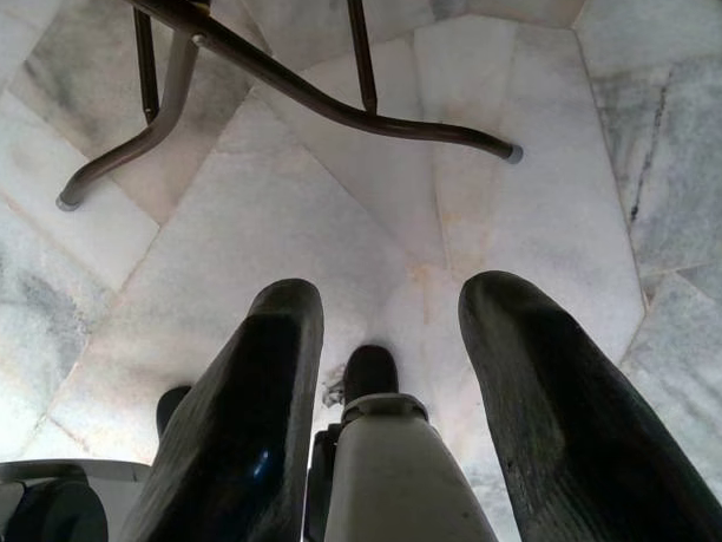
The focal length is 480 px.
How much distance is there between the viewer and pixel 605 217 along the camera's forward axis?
0.684 m

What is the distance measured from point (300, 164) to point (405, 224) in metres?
0.175

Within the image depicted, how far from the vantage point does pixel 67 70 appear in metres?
0.710

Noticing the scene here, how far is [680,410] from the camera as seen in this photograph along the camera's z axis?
0.664m

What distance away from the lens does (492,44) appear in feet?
2.313

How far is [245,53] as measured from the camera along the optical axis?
402mm

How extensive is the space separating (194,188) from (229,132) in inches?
3.77

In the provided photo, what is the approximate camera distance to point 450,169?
689mm

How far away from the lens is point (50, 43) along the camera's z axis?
71.5 centimetres

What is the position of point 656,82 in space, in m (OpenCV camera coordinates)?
(0.437, -0.280, 0.698)

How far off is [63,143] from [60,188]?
0.219 ft

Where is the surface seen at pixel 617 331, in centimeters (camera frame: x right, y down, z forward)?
(36.2, 8.5, 67.2)

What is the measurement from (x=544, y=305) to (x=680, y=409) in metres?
0.739

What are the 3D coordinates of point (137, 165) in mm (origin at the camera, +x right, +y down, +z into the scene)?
(-325, -153, 696)

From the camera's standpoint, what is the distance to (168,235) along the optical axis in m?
0.687

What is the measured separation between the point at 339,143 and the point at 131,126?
1.003 ft

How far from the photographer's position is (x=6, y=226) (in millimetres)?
695

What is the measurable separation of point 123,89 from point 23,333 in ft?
1.244
